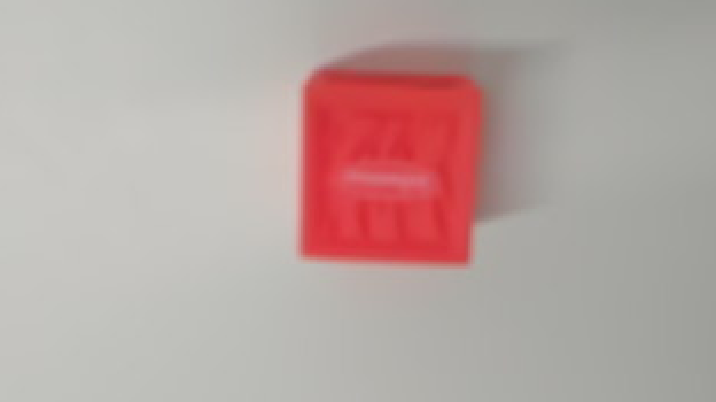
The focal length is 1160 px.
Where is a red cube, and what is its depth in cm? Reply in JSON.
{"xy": [388, 136], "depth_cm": 35.2}
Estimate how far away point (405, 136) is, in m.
0.35
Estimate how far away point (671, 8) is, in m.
0.39
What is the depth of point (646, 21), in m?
0.39
